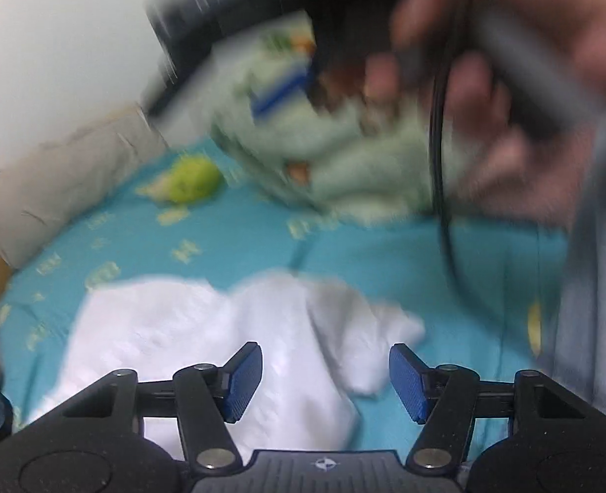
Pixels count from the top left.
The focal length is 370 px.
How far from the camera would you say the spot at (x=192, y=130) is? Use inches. About 61 in.
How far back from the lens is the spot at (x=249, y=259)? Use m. That's 0.47 m.
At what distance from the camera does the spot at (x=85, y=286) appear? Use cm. Roughly 60 cm from the viewpoint.
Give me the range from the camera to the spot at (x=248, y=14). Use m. I'd estimate 0.13 m.
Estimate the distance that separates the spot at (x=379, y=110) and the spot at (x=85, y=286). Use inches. They're about 23 in apart.
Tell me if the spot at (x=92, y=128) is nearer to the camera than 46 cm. No.
